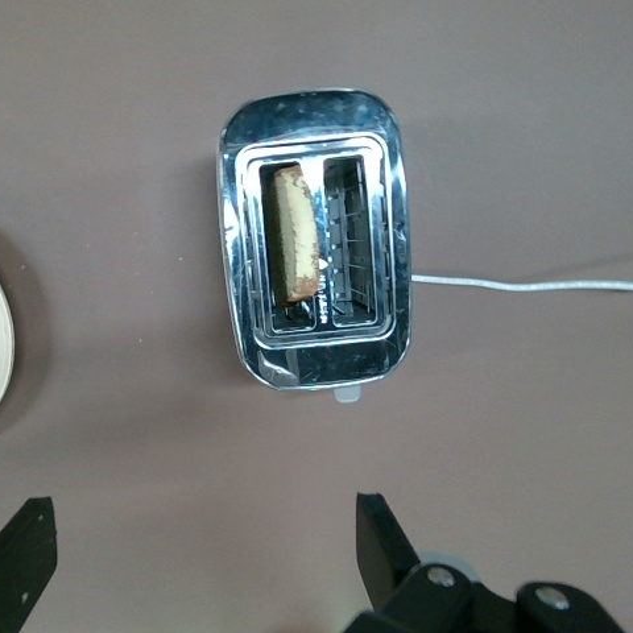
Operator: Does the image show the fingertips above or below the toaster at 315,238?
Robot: below
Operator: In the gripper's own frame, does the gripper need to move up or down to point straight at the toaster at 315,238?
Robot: up
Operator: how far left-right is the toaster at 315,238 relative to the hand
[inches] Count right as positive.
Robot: +2.7
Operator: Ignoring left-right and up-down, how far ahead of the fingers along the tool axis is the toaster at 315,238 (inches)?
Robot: 9.1
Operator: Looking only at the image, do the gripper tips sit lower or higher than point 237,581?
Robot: higher
